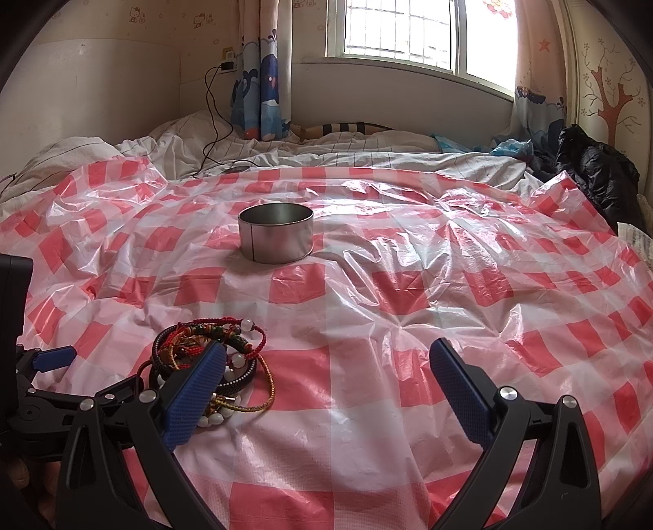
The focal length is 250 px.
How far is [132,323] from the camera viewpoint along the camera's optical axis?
202mm

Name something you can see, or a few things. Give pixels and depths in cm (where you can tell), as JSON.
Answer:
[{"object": "black charger cable", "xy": [210, 122]}, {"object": "tin", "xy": [276, 233], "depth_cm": 28.4}, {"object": "checked sheet", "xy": [408, 285], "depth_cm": 25.9}]

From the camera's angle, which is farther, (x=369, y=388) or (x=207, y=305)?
(x=207, y=305)

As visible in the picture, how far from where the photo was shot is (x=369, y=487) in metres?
0.095

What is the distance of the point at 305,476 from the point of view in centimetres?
10.5

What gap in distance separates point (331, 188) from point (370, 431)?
470 mm

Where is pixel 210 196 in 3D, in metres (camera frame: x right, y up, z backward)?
(-0.244, 0.162, -0.466)

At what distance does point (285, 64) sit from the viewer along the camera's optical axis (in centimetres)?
75.0

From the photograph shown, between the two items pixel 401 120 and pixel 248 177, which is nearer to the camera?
pixel 248 177

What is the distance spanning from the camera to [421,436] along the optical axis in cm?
11.9

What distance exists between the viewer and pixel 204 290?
0.801 feet

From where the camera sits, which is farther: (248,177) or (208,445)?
(248,177)

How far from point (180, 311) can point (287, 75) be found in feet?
3.337

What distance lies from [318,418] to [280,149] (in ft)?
2.957

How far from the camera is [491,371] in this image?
15.0 centimetres

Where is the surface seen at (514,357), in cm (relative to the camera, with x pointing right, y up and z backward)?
(15.5, -6.9, -15.7)

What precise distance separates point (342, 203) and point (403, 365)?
354 mm

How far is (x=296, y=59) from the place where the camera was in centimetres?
81.7
